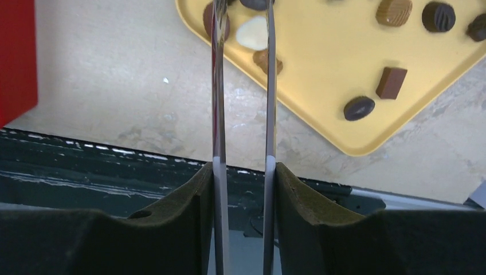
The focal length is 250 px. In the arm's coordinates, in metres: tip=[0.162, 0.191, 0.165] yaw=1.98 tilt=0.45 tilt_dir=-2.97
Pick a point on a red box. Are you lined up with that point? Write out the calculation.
Red box: pixel (19, 77)
Going straight down, the gripper lands at: (231, 94)
Offset right in the image ≈ -0.197 m
Offset up in the image ≈ 0.033 m
Image right, in the arm's axes = (cos(yaw), sin(yaw)) = (cos(1.98), sin(1.98)) = (-0.398, 0.917)
Image up, in the arm's axes = (-sin(yaw), cos(yaw)) = (-0.917, -0.398)
Move = offset right * image right + offset up * image up = -0.197 * (-0.398, 0.917) + 0.033 * (-0.917, -0.398) = (0.048, -0.194) m
Target = tip + move = (0.162, 0.191) + (0.048, -0.194) = (0.210, -0.003) m
Length of the move = sqrt(0.048^2 + (-0.194)^2) = 0.200 m
Lined up (within 0.02 m)? 0.200 >= 0.02, so no
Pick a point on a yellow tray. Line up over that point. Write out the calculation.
Yellow tray: pixel (336, 48)
Going straight down, the gripper lands at: (231, 94)
Offset right in the image ≈ 0.117 m
Offset up in the image ≈ 0.049 m
Image right, in the arm's axes = (cos(yaw), sin(yaw)) = (cos(1.98), sin(1.98)) = (-0.398, 0.917)
Image up, in the arm's axes = (-sin(yaw), cos(yaw)) = (-0.917, -0.398)
Move = offset right * image right + offset up * image up = 0.117 * (-0.398, 0.917) + 0.049 * (-0.917, -0.398) = (-0.091, 0.088) m
Target = tip + move = (0.162, 0.191) + (-0.091, 0.088) = (0.071, 0.279) m
Length of the move = sqrt((-0.091)^2 + 0.088^2) = 0.127 m
Lined up before the move (within 0.02 m)? 0.127 >= 0.02, so no
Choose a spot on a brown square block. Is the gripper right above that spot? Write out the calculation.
Brown square block: pixel (388, 88)
Going straight down, the gripper lands at: (231, 94)
Offset right in the image ≈ 0.182 m
Offset up in the image ≈ 0.006 m
Image right, in the arm's axes = (cos(yaw), sin(yaw)) = (cos(1.98), sin(1.98)) = (-0.398, 0.917)
Image up, in the arm's axes = (-sin(yaw), cos(yaw)) = (-0.917, -0.398)
Move = offset right * image right + offset up * image up = 0.182 * (-0.398, 0.917) + 0.006 * (-0.917, -0.398) = (-0.078, 0.165) m
Target = tip + move = (0.162, 0.191) + (-0.078, 0.165) = (0.084, 0.356) m
Length of the move = sqrt((-0.078)^2 + 0.165^2) = 0.183 m
Lined up (within 0.02 m)? 0.183 >= 0.02, so no
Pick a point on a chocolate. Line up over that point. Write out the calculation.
Chocolate: pixel (438, 14)
Going straight down, the gripper lands at: (231, 94)
Offset right in the image ≈ 0.214 m
Offset up in the image ≈ 0.083 m
Image right, in the arm's axes = (cos(yaw), sin(yaw)) = (cos(1.98), sin(1.98)) = (-0.398, 0.917)
Image up, in the arm's axes = (-sin(yaw), cos(yaw)) = (-0.917, -0.398)
Move = offset right * image right + offset up * image up = 0.214 * (-0.398, 0.917) + 0.083 * (-0.917, -0.398) = (-0.161, 0.163) m
Target = tip + move = (0.162, 0.191) + (-0.161, 0.163) = (0.001, 0.354) m
Length of the move = sqrt((-0.161)^2 + 0.163^2) = 0.229 m
Lined up before the move (within 0.02 m)? 0.229 >= 0.02, so no
